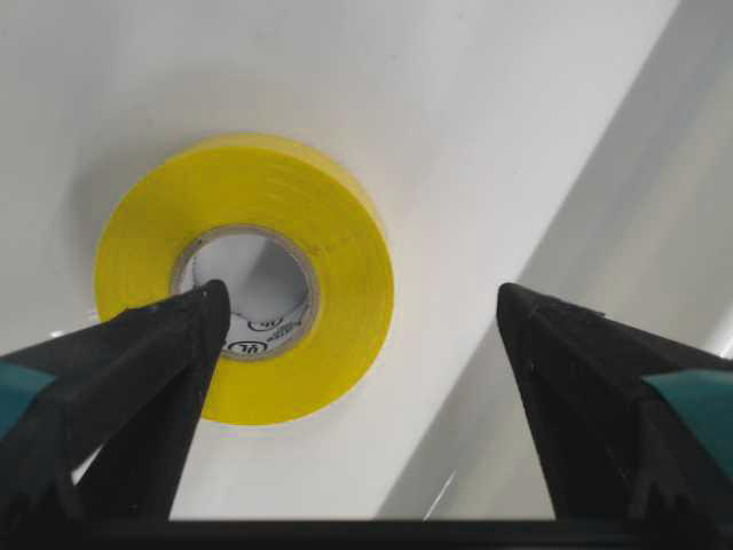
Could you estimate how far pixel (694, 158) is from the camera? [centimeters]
18.4 cm.
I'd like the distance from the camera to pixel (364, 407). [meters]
0.211 m.
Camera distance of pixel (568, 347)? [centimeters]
12.2 cm.
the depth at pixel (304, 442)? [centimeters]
21.4 cm.
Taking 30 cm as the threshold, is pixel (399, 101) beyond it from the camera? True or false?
False.
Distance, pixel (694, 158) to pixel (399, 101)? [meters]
0.076 m.
